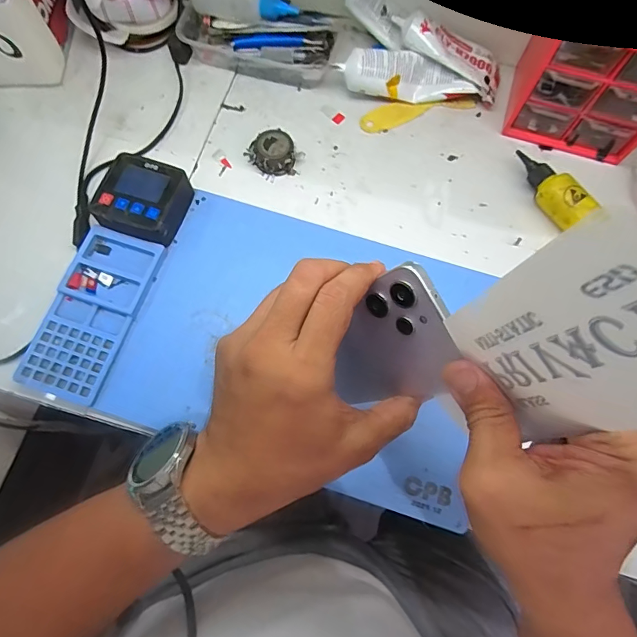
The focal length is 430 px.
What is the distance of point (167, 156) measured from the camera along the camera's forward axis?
44.2cm

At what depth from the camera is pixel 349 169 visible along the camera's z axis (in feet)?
1.45

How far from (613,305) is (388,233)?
30.8 cm

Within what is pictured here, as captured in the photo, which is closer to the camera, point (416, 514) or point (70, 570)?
point (70, 570)

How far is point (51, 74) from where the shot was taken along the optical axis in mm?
458

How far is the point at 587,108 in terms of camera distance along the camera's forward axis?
0.41 meters

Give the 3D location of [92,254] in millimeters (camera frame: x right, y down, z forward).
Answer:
(-204, -58, 393)

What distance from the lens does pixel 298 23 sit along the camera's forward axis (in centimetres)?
46.1

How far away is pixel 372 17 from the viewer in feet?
1.50

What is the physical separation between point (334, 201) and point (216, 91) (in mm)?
184

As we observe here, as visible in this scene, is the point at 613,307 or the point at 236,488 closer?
the point at 613,307

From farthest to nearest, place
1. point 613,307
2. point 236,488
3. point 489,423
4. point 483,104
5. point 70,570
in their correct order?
point 483,104
point 70,570
point 236,488
point 489,423
point 613,307

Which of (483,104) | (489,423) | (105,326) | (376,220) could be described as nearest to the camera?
(489,423)

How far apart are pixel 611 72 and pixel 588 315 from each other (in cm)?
36.3

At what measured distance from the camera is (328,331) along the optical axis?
21.5 centimetres

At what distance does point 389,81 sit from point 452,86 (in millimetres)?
67

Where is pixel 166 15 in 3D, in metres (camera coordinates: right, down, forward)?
(-0.168, -0.334, 0.480)

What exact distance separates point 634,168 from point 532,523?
41.8 centimetres

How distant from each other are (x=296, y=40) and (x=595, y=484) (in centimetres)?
49.5

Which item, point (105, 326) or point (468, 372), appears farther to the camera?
point (105, 326)

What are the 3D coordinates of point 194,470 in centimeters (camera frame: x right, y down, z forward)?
(-7.0, 8.5, 24.3)

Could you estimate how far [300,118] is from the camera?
1.511 feet

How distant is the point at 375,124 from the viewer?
0.46 meters
